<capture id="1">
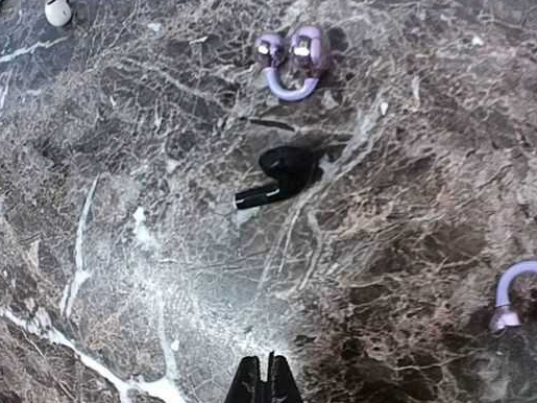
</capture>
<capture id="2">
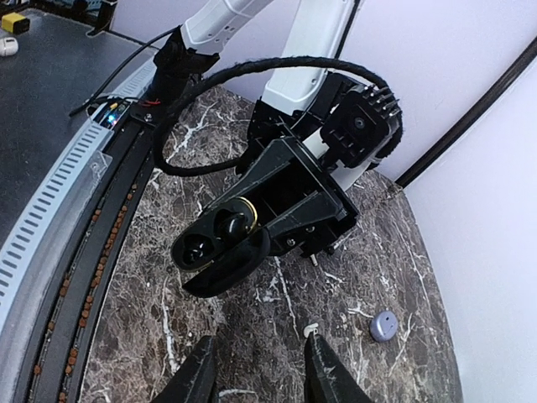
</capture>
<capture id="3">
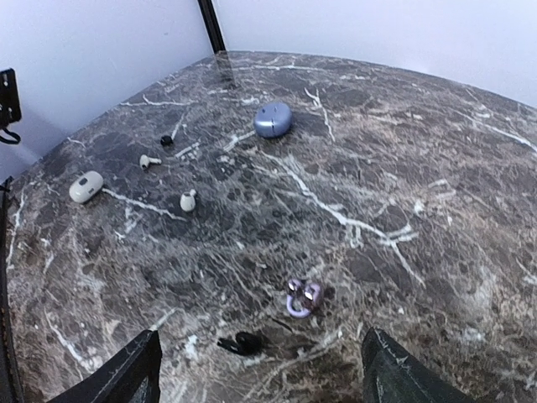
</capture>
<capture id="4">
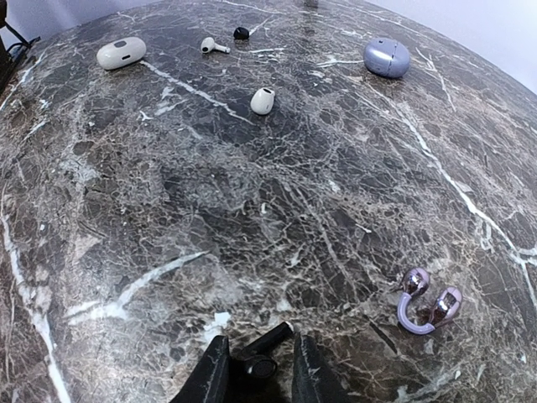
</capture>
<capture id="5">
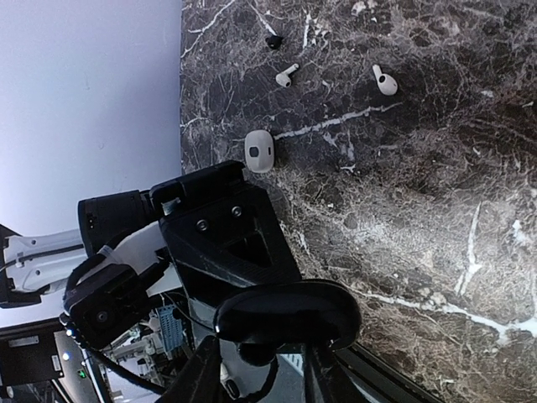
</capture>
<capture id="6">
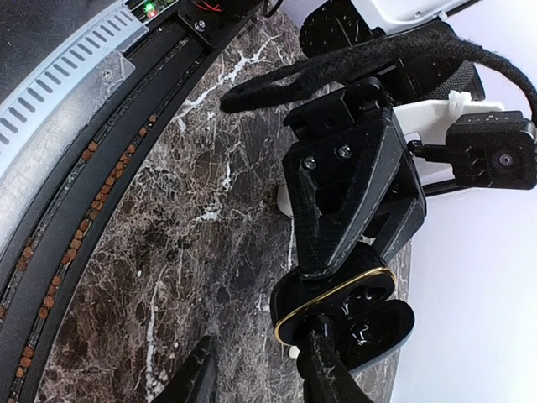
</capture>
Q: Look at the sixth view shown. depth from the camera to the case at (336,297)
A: 100mm
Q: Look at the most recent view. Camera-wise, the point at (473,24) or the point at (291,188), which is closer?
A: The point at (291,188)
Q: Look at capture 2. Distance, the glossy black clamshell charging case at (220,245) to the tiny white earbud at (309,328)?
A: 273mm
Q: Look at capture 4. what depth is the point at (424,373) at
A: 88mm
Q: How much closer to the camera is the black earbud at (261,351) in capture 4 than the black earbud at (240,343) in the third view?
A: 77mm
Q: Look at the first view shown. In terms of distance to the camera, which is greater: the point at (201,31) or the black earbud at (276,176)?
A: The point at (201,31)
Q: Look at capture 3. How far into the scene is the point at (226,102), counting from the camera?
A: 467mm
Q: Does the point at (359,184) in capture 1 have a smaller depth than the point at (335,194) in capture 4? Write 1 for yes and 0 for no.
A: 1
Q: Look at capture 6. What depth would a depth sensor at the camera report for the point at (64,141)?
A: 179mm
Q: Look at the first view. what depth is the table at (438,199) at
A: 105mm
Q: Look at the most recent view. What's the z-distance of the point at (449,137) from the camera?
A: 119mm
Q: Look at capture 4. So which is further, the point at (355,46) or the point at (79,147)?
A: The point at (355,46)
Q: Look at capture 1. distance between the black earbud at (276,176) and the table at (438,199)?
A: 52mm
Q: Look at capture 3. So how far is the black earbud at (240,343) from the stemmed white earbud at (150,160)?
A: 288mm
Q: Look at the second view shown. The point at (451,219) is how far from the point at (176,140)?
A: 732mm
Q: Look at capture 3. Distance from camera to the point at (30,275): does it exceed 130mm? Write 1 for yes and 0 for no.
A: 1
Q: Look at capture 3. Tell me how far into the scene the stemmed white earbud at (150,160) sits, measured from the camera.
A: 375mm
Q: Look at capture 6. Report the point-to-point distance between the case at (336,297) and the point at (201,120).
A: 239mm
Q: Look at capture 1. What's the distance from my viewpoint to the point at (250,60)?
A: 130mm
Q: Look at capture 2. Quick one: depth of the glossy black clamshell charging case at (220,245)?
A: 147mm
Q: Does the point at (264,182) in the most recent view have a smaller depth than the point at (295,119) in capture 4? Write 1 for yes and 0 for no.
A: 0
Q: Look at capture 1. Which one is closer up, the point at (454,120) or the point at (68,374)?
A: The point at (454,120)
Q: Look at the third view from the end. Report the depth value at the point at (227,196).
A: 145mm
